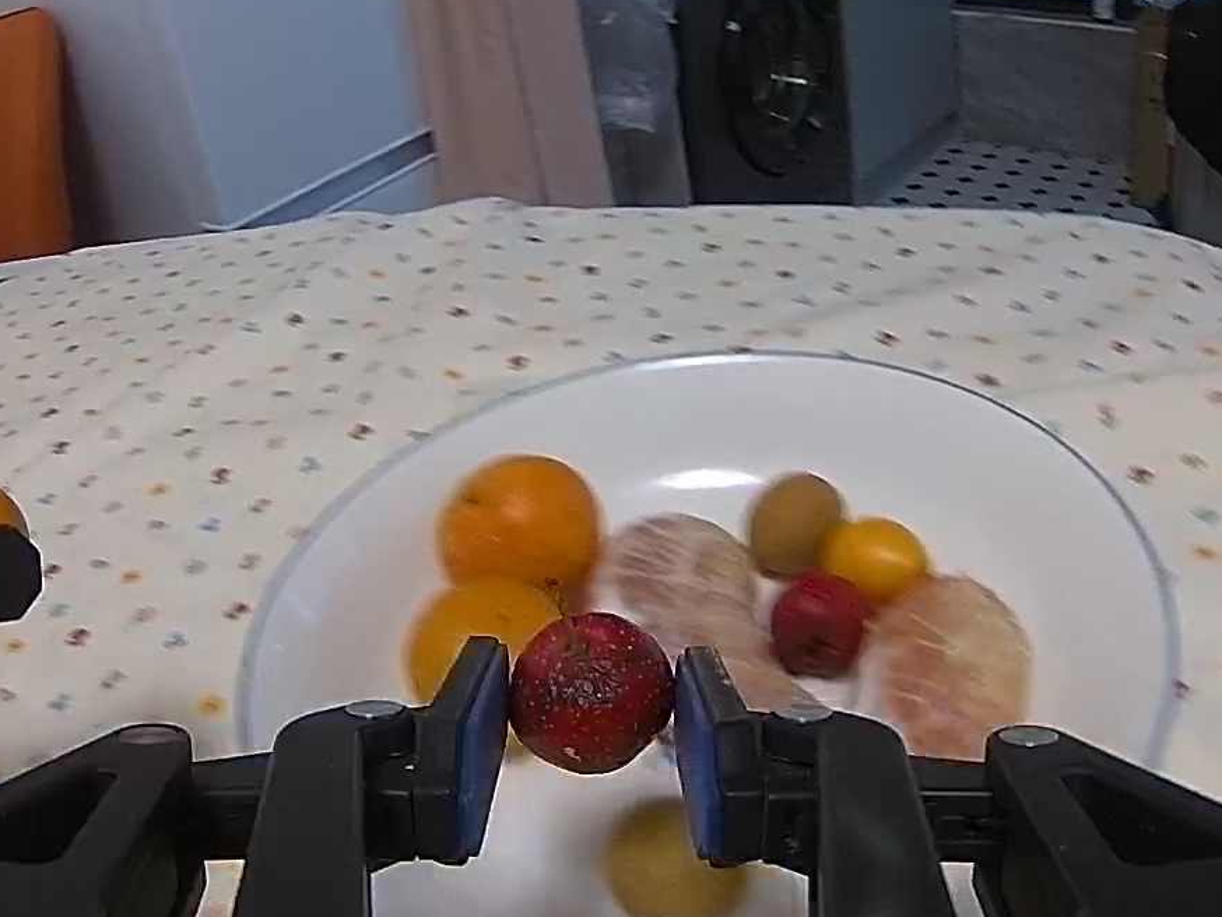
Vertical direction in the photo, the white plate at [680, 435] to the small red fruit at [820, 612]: down.
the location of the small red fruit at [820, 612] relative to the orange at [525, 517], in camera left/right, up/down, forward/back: 6.8 cm to the right, 2.0 cm down and 2.0 cm back
